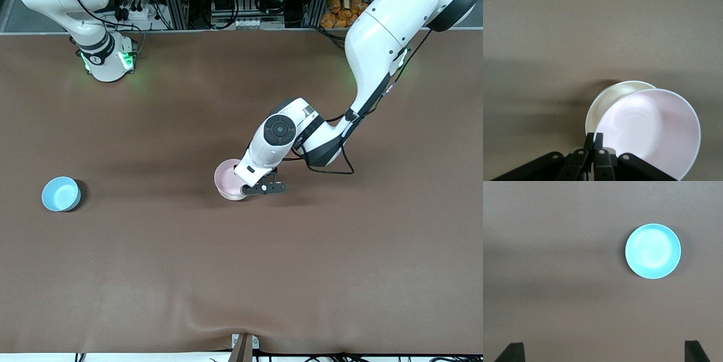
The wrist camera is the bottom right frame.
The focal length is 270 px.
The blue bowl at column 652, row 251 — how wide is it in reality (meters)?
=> Somewhere near 0.12 meters.
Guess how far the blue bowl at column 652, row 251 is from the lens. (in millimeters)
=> About 622 millimeters from the camera.
